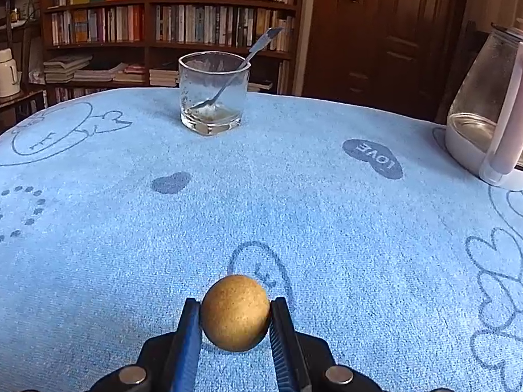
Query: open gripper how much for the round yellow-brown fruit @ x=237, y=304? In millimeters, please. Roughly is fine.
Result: About 23 mm.
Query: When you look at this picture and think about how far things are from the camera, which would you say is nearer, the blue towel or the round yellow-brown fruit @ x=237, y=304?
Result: The round yellow-brown fruit.
